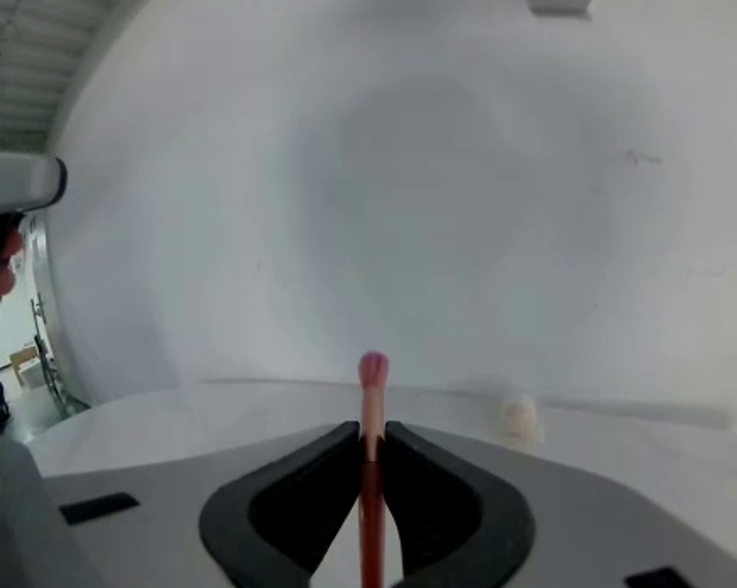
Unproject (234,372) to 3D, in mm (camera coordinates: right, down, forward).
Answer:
(-300, 173, 520)

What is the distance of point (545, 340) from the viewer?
294mm

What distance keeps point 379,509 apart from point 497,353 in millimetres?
294

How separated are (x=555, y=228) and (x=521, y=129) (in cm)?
12.8

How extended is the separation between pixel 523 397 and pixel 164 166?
2.775 ft

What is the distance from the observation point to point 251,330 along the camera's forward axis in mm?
469

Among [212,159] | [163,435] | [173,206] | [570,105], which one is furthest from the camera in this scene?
[173,206]

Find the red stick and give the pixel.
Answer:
[369, 528]

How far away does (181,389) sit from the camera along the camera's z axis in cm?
45.5

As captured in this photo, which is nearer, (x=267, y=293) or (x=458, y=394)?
(x=458, y=394)

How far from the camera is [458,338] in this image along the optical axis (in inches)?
13.23

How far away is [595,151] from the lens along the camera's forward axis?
22.3 cm

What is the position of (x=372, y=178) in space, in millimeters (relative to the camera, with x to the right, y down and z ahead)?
(5, -155, 326)

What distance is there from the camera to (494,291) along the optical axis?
1.003 feet

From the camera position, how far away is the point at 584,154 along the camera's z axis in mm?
230

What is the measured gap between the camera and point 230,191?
41.6cm

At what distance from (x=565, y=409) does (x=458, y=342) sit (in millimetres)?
185

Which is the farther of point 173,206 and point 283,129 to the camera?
point 173,206
